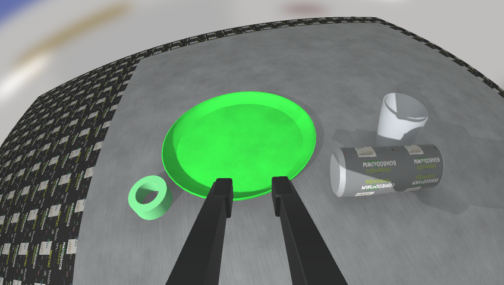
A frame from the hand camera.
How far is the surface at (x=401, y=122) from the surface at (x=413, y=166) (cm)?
5.7 centimetres
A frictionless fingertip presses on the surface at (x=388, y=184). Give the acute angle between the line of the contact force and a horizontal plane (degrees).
16 deg
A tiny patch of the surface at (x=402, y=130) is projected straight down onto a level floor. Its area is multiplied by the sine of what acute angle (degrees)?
3 deg
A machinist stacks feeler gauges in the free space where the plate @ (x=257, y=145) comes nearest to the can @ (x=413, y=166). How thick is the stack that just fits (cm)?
2.3 centimetres
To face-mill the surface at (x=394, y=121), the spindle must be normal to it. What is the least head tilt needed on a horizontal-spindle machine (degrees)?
2 deg
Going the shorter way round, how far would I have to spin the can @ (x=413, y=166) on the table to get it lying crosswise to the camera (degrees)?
4 deg
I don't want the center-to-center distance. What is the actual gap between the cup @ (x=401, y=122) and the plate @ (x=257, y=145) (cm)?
8.7 centimetres
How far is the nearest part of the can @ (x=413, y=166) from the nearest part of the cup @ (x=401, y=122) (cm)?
0.9 centimetres
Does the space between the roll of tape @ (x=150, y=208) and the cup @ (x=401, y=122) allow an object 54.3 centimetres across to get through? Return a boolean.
false
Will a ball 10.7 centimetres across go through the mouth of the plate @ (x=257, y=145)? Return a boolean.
true
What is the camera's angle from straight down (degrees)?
47 deg
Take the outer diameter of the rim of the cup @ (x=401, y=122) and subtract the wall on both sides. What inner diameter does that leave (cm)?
6.2 centimetres
